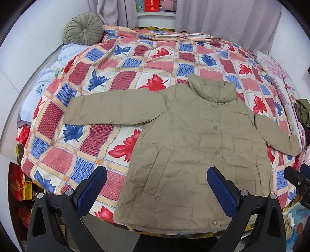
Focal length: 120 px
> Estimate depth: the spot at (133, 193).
It's roughly 29.6 centimetres from the lens.
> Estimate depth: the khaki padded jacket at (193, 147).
It's roughly 37.0 centimetres from the lens.
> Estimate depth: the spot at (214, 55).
It's roughly 59.9 centimetres from the lens.
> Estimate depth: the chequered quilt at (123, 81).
It's roughly 51.0 centimetres from the lens.
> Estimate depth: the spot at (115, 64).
It's roughly 55.5 centimetres from the lens.
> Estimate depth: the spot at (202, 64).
It's roughly 57.0 centimetres from the lens.
